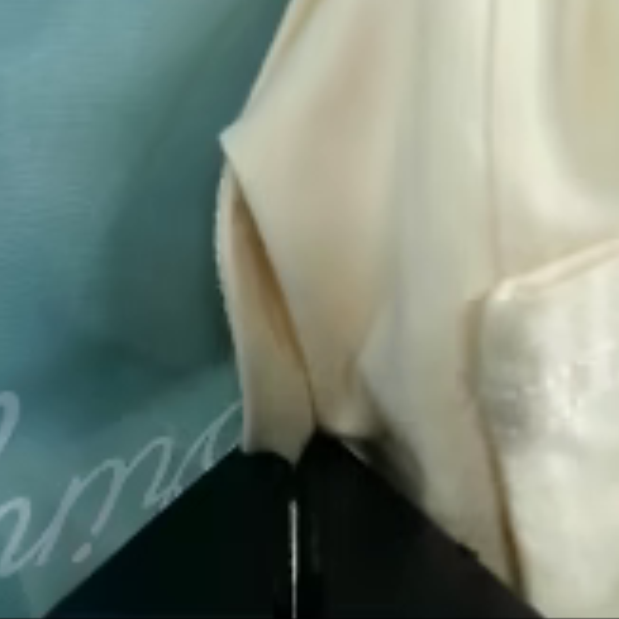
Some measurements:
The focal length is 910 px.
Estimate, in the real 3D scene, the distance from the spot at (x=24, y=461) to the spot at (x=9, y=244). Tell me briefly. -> Close to 3.9 cm.
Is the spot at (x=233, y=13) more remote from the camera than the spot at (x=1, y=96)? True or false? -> true
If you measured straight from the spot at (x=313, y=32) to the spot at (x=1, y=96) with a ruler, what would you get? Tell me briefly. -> Roughly 5.0 cm in a straight line.
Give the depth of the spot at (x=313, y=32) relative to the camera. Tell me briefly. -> Estimated at 14.7 cm.
